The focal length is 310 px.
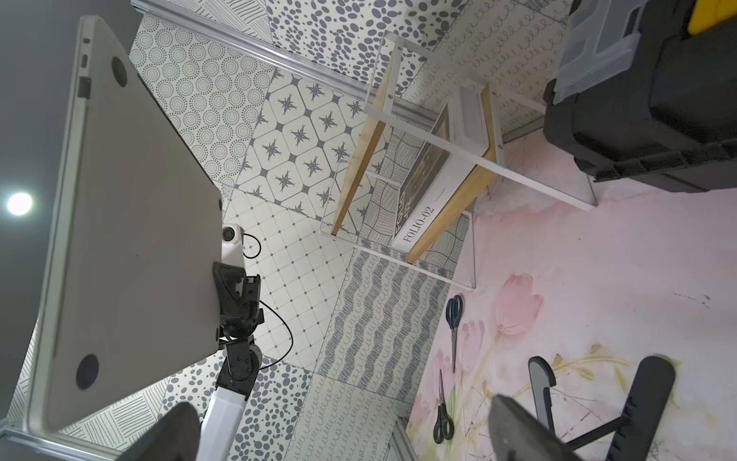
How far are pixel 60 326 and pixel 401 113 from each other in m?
0.79

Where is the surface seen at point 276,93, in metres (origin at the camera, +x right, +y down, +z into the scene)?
(-0.238, -0.325, 0.793)

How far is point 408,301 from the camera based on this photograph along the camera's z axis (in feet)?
2.79

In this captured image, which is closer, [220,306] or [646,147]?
[646,147]

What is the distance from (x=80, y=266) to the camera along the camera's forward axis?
154mm

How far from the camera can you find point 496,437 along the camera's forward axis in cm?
9.5

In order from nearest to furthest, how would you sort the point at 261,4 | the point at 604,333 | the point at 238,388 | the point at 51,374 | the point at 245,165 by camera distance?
the point at 51,374 → the point at 604,333 → the point at 238,388 → the point at 261,4 → the point at 245,165

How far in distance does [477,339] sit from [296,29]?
2.326ft

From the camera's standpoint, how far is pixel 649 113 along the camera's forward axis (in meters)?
0.26

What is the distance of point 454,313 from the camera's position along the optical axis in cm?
73.6

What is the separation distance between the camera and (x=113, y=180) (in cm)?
18.4

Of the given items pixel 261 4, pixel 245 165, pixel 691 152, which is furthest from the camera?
pixel 245 165

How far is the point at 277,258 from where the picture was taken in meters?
0.79

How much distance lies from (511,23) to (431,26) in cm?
12.5

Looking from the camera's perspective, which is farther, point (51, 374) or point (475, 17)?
point (475, 17)

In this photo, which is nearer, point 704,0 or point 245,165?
point 704,0

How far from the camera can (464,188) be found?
1.710ft

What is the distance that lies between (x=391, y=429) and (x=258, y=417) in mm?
359

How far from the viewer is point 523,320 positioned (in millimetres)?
542

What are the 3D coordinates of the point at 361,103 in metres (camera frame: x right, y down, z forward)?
(-0.024, -0.309, 0.833)

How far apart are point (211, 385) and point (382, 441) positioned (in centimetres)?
47.4

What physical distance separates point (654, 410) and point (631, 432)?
0.03 meters

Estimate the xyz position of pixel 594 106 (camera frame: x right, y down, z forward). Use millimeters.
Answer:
(195, -101, 296)
